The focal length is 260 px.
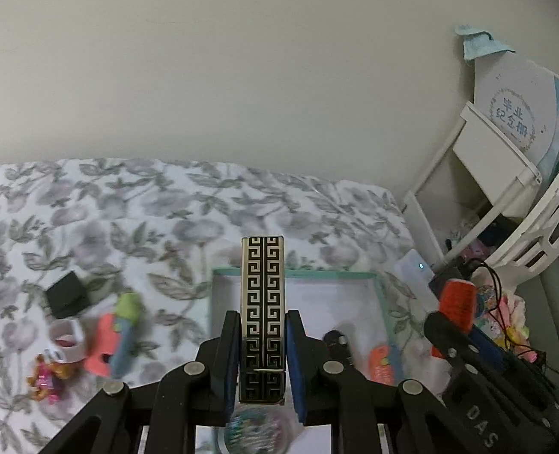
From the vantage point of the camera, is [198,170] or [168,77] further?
[198,170]

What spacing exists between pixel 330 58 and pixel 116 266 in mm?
445

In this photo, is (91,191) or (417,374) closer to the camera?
(417,374)

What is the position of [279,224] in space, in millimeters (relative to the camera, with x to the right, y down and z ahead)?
(-1, -4, 406)

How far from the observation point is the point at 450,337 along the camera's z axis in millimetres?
115

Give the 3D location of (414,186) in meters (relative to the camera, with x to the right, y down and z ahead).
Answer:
(0.333, -0.104, 0.589)

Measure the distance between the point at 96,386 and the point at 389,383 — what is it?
336mm

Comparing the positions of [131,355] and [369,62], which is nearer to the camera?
[131,355]

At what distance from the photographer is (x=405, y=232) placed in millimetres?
491

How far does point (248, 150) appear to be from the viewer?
47.1 cm

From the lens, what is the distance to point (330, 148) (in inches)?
19.36

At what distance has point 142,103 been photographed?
0.364 meters

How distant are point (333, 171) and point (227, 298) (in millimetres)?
350

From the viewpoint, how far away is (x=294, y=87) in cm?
39.6

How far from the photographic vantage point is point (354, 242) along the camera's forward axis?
42.8cm

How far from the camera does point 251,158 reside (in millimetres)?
483

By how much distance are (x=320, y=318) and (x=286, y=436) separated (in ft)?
0.510

